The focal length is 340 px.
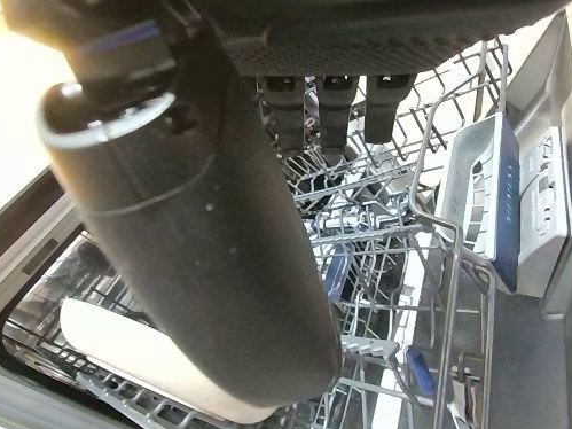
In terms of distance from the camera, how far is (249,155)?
61 millimetres

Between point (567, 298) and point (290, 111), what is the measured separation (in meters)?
0.23

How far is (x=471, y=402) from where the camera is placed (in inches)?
8.35

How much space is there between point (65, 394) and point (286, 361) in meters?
0.36

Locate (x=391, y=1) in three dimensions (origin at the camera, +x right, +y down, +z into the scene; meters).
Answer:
(0.016, -0.033, 0.053)

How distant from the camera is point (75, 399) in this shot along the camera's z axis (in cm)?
34.9

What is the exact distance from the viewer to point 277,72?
7.2 cm

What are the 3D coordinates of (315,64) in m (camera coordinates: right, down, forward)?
(0.006, -0.030, 0.069)

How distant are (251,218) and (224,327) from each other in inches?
0.98

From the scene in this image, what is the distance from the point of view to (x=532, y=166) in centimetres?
29.7

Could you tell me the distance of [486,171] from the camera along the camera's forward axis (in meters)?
0.32

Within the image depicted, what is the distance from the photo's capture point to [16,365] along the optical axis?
33.1 centimetres

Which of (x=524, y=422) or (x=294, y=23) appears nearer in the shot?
(x=294, y=23)

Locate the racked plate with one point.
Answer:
(151, 360)

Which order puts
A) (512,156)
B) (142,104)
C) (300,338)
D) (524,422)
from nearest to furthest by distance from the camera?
(142,104) → (300,338) → (524,422) → (512,156)

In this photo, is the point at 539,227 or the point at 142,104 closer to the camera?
the point at 142,104

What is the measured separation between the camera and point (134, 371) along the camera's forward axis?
23.3cm

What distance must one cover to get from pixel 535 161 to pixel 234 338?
0.32 meters
